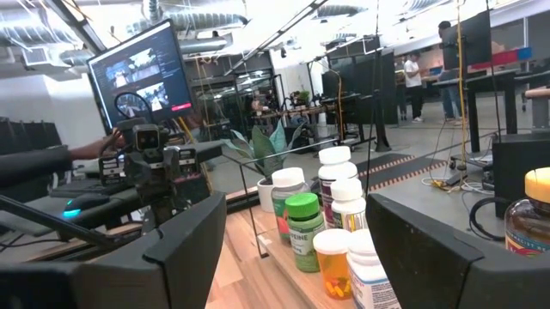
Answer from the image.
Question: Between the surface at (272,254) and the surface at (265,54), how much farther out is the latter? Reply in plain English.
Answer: The depth gap between the surface at (272,254) and the farther surface at (265,54) is 4.75 metres.

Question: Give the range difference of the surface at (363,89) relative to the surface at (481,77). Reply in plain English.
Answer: From the camera, the surface at (363,89) is more distant than the surface at (481,77) by 1.57 metres.

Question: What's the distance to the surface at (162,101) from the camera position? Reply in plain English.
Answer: The surface at (162,101) is at a depth of 1.13 metres.

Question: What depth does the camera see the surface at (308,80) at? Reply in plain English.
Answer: The distance between the camera and the surface at (308,80) comes out to 5.19 metres.

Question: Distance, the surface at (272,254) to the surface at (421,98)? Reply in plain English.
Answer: The actual distance between the surface at (272,254) and the surface at (421,98) is close to 4.84 metres.

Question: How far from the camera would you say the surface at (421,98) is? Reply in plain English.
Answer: The distance from the camera to the surface at (421,98) is 4.49 metres.

